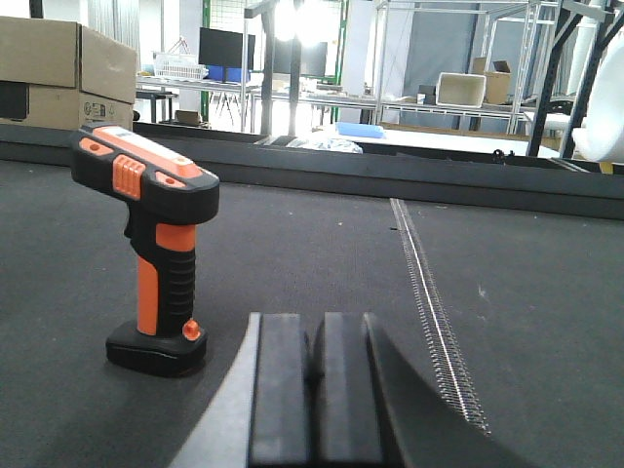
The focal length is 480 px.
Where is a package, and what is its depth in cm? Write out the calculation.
Location: (70, 75)
Edges: (61, 129), (70, 23)
Size in pixels = √((70 − 61)² + (129 − 23)²) = 106 px
True size ≈ 21.5 cm
Distance = focal length × true size ÷ size in pixels = 480 × 21.5 ÷ 106 = 97.4 cm
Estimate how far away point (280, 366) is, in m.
0.097
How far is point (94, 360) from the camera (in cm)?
40.0
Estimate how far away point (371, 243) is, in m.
0.722
